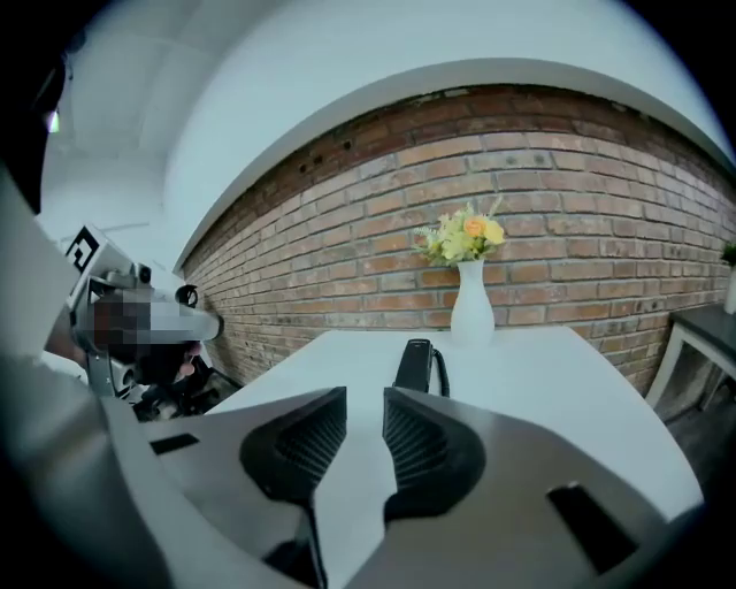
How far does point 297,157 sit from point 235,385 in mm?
2078

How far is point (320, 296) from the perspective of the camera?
25.09 inches

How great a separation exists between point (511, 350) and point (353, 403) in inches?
14.10

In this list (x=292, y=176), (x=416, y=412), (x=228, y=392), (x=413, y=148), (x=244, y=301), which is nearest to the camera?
(x=416, y=412)

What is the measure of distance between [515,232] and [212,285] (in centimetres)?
175.3

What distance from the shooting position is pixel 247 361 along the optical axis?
1102 mm

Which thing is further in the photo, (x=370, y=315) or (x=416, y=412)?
(x=370, y=315)

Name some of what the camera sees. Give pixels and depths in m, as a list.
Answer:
- telephone (413, 364): 0.268 m

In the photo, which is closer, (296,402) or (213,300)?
(296,402)

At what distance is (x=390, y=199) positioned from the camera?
0.450 m

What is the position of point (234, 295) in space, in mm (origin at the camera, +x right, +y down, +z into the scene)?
(-849, -15, 937)

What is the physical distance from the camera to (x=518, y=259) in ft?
1.165

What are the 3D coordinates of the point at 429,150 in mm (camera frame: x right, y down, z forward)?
(162, -393, 368)

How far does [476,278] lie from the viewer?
33.3 centimetres

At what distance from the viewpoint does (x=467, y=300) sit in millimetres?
352

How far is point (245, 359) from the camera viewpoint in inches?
43.64

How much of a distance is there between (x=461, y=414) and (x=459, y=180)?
0.499 meters

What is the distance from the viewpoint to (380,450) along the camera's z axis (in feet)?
0.626
